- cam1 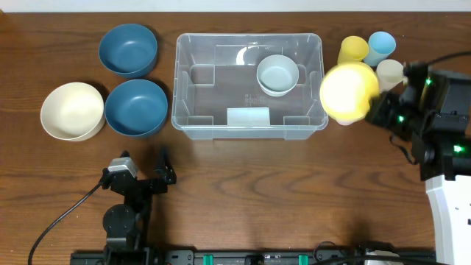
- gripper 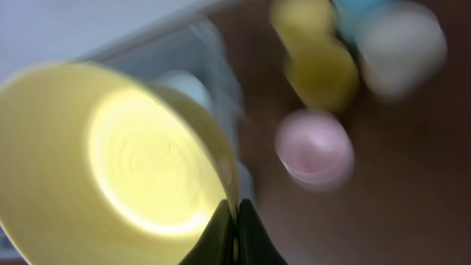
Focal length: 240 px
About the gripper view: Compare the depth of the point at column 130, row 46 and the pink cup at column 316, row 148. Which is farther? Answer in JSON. {"answer": "point at column 130, row 46"}
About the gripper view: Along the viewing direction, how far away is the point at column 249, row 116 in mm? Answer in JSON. {"answer_mm": 408}
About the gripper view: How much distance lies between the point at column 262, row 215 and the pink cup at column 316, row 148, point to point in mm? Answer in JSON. {"answer_mm": 126}
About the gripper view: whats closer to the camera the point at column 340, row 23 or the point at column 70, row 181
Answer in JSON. {"answer": "point at column 70, row 181"}
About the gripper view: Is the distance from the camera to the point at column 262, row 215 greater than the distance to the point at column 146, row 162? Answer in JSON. {"answer": true}
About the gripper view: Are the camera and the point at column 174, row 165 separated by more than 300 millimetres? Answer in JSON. {"answer": false}
